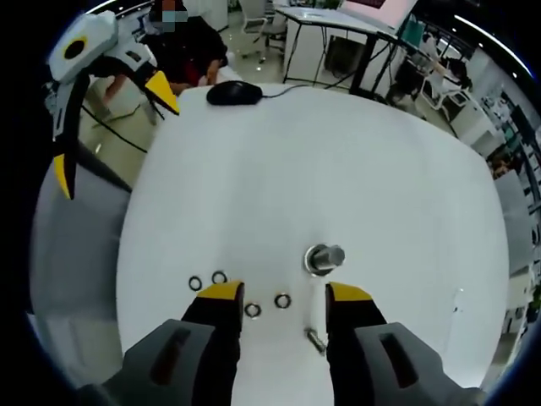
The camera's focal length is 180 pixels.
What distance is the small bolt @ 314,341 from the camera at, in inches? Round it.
6
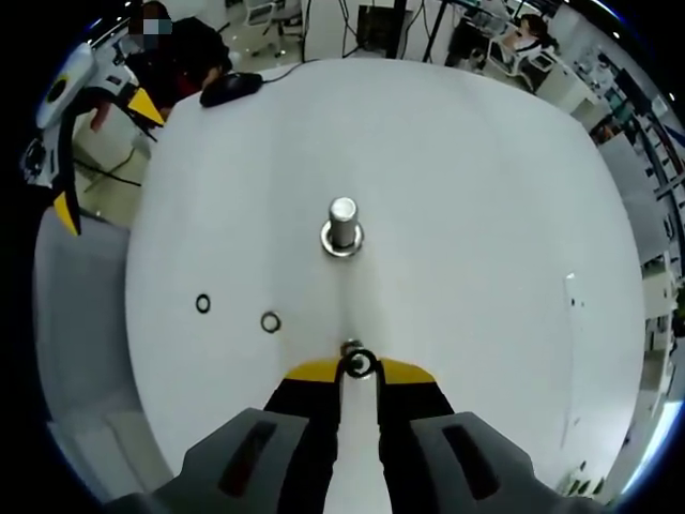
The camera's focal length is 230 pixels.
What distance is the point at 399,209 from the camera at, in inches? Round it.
8
